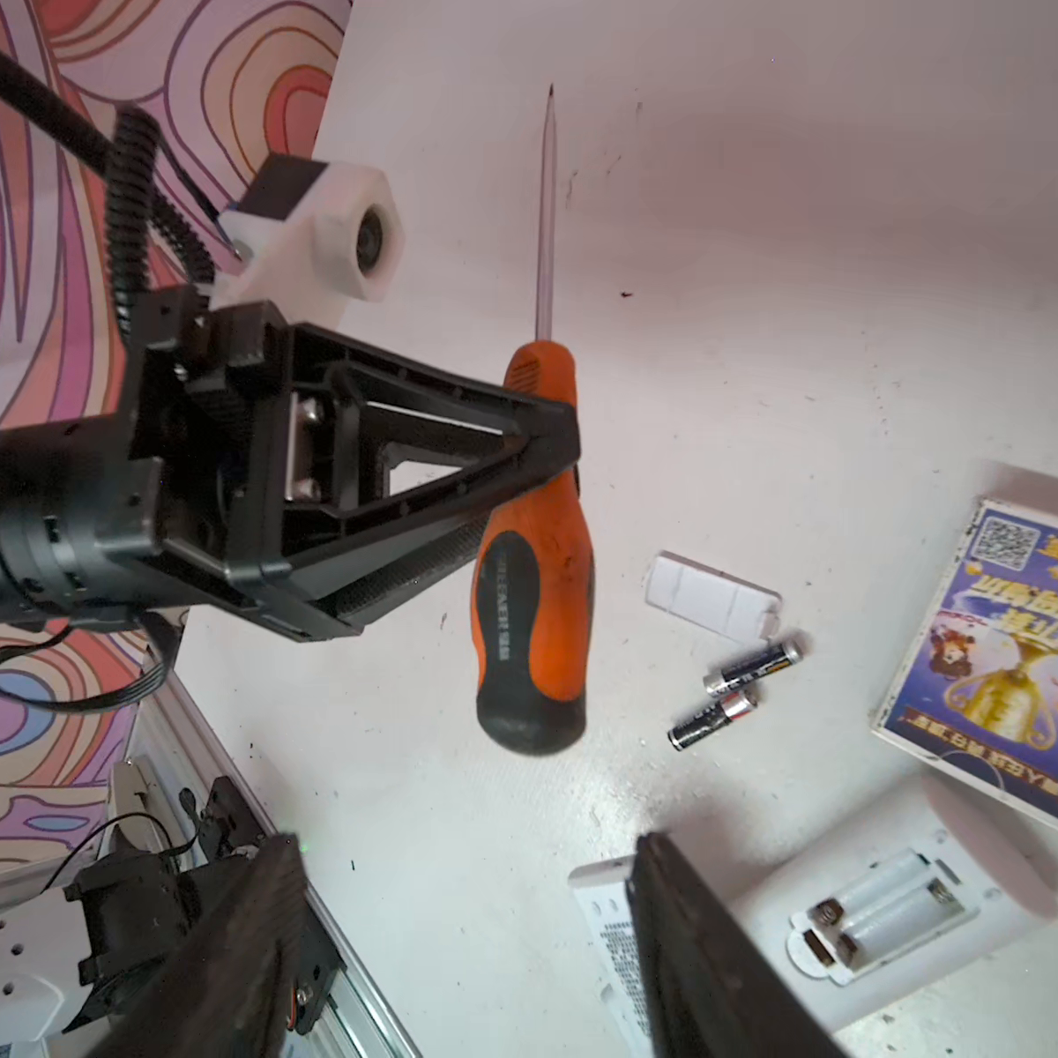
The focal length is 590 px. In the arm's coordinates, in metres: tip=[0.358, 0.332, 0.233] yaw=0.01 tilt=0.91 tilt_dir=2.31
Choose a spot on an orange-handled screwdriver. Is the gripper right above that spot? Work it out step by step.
Orange-handled screwdriver: at (530, 600)
Going straight down, the gripper lands at: (784, 717)
Error right in the image: about -0.013 m
Error up in the image: about 0.042 m
Image right, in the arm's axes = (cos(yaw), sin(yaw)) = (cos(0.01), sin(0.01)) = (1.000, 0.010)
Image up, in the arm's axes = (-sin(yaw), cos(yaw)) = (-0.010, 1.000)
Move = error right * image right + error up * image up = -0.013 * (1.000, 0.010) + 0.042 * (-0.010, 1.000) = (-0.013, 0.042) m
New position = tip + move = (0.358, 0.332) + (-0.013, 0.042) = (0.345, 0.374) m
Distance to move = sqrt((-0.013)^2 + 0.042^2) = 0.044 m
Lined up (within 0.02 m)? 0.044 >= 0.02, so no
